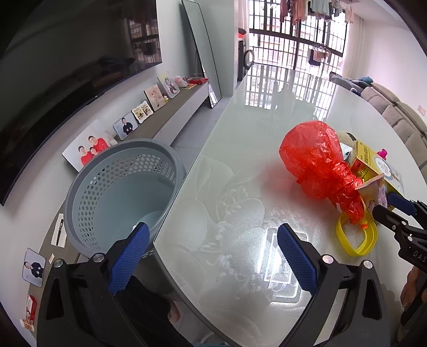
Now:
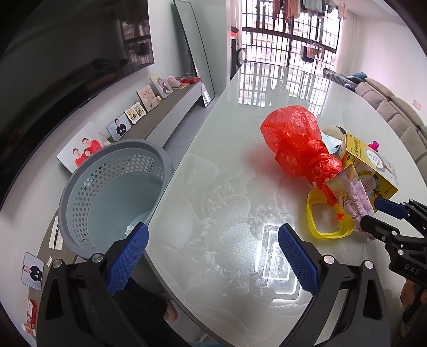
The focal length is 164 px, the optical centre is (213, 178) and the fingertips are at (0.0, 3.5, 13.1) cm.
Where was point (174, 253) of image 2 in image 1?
[187, 256]
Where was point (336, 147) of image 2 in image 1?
[346, 154]
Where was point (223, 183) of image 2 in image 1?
[237, 186]
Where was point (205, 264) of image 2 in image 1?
[220, 267]
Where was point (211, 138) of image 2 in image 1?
[223, 141]
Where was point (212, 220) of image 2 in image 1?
[226, 223]
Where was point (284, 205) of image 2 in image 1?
[296, 210]
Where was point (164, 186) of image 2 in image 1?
[178, 187]
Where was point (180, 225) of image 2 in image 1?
[194, 228]
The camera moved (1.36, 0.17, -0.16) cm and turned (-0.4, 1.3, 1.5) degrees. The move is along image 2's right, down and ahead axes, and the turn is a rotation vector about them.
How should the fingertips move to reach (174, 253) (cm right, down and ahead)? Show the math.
Same point in image 1: (187, 256)
Lens distortion: too large to triangulate
Depth by eye ≈ 15.9 cm
Right of the camera ≈ -4.2 cm
Down from the camera ≈ 8.0 cm
Offset = (right, down, depth) - fingertips = (-4.2, 8.0, 15.9) - (0.0, 3.5, 13.1) = (-4.2, 4.5, 2.8) cm
Would the fingertips close on that exact spot? no
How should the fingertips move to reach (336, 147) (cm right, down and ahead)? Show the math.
Same point in image 1: (346, 154)
Lens distortion: too large to triangulate
Depth by eye ≈ 21.2 cm
Right of the camera ≈ 20.3 cm
Down from the camera ≈ -5.1 cm
Offset = (right, down, depth) - fingertips = (20.3, -5.1, 21.2) - (0.0, 3.5, 13.1) = (20.3, -8.6, 8.1) cm
Would the fingertips close on that exact spot? no
